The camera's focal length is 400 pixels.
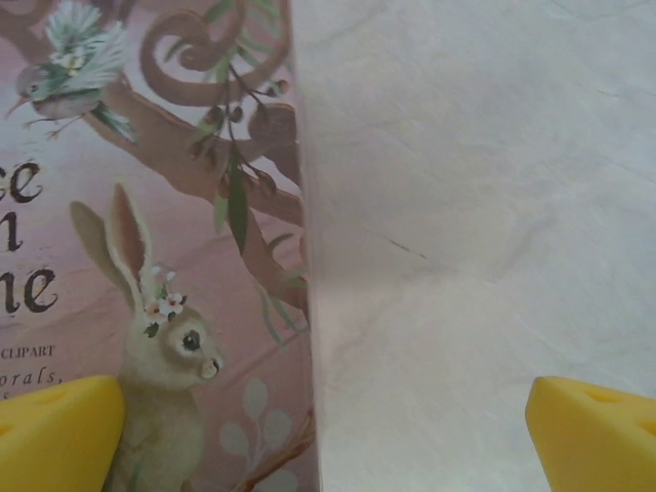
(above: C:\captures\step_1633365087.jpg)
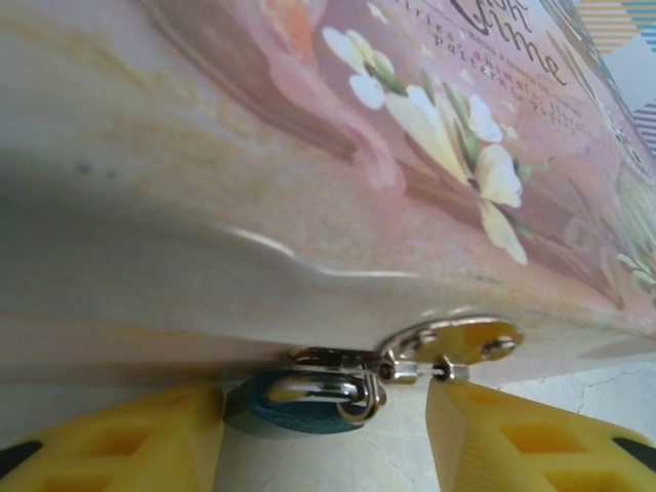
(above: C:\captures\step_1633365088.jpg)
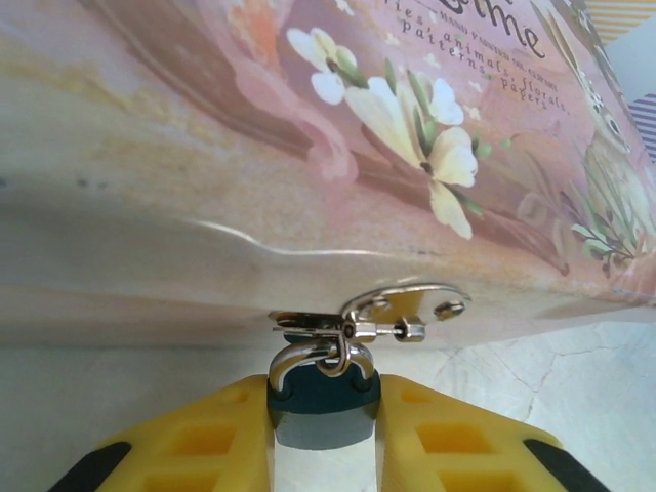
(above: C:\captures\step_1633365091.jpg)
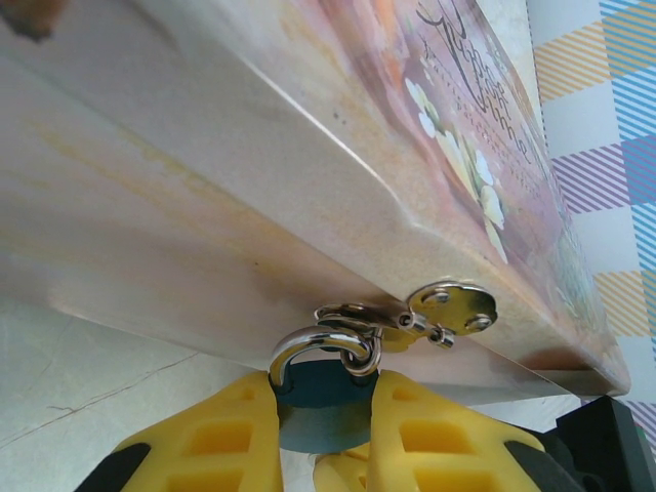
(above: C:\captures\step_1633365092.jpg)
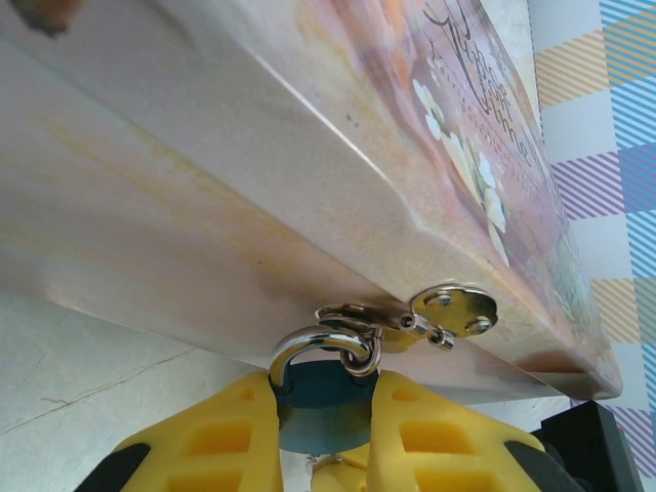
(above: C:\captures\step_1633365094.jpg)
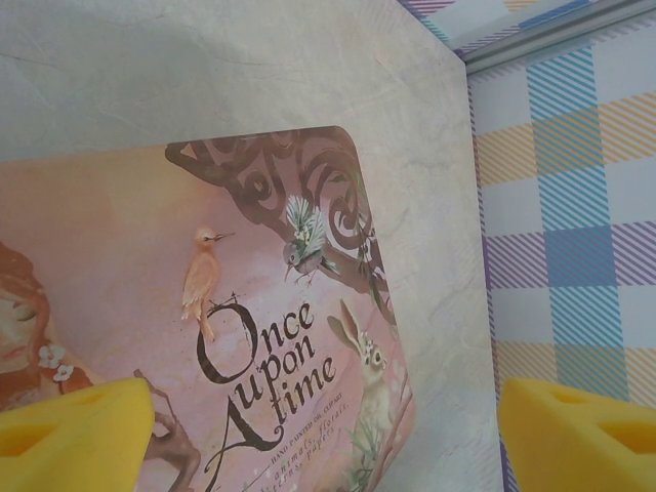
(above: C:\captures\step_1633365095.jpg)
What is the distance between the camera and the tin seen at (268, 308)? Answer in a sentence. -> The z-distance from the camera to the tin seen at (268, 308) is 15.6 cm.
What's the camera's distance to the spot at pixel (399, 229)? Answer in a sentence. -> The camera is separated from the spot at pixel (399, 229) by 41.6 cm.
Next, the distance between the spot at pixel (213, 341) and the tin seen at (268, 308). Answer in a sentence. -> The tin seen at (268, 308) lies at a distance from the spot at pixel (213, 341) of about 2.7 cm.
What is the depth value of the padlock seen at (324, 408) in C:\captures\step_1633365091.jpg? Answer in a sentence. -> From where the picture was taken, the padlock seen at (324, 408) in C:\captures\step_1633365091.jpg is about 7.9 cm away.
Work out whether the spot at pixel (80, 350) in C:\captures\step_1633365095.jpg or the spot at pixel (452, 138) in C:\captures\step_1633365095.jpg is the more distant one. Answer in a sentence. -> Comparing how far the spot at pixel (80, 350) in C:\captures\step_1633365095.jpg and the spot at pixel (452, 138) in C:\captures\step_1633365095.jpg are from the camera, the farther is the spot at pixel (452, 138) in C:\captures\step_1633365095.jpg.
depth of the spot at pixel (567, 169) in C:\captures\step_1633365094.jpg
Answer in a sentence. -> The range from the camera to the spot at pixel (567, 169) in C:\captures\step_1633365094.jpg is 59.2 cm.
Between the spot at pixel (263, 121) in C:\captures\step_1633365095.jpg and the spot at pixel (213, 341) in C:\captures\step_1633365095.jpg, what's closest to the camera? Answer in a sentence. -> Comparing the spot at pixel (263, 121) in C:\captures\step_1633365095.jpg with the spot at pixel (213, 341) in C:\captures\step_1633365095.jpg, the nearer to the camera is the spot at pixel (213, 341) in C:\captures\step_1633365095.jpg.
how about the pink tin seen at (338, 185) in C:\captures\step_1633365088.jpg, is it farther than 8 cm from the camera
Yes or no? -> No
